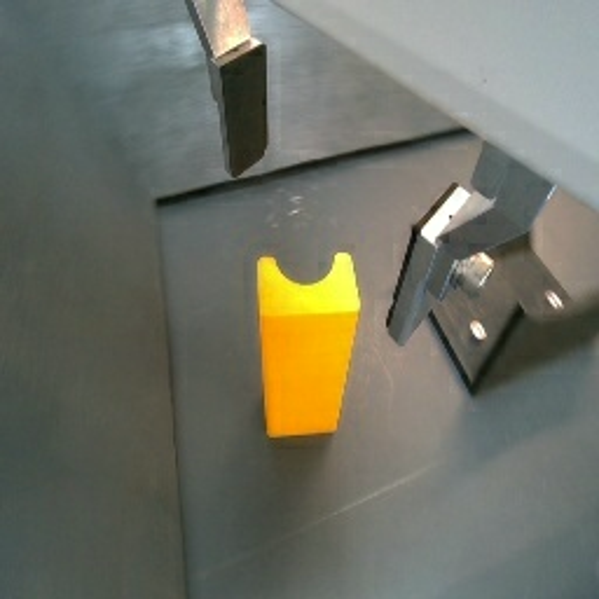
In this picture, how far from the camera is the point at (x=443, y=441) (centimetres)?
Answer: about 24.8 cm
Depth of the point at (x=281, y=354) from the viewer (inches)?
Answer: about 7.4 in
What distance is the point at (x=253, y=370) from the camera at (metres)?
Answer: about 0.271 m
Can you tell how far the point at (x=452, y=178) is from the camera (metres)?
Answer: about 0.390 m
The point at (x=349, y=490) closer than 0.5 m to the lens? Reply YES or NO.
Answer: YES
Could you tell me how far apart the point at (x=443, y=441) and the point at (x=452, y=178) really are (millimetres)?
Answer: about 231 mm
